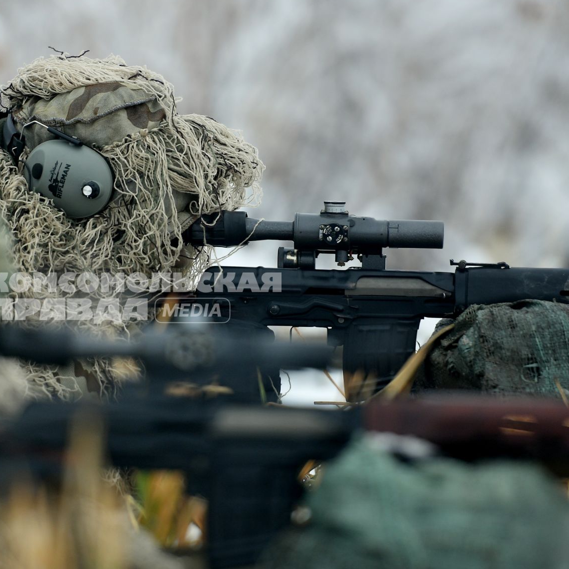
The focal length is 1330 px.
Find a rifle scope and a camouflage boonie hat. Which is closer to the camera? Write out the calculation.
Rifle scope: pixel (317, 234), depth ≈ 190.2 cm
Camouflage boonie hat: pixel (133, 118), depth ≈ 168.0 cm
Comparison: 168.0 < 190.2
Closer: camouflage boonie hat
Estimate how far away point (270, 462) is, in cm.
120.2
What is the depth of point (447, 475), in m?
1.194
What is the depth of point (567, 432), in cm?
120.2
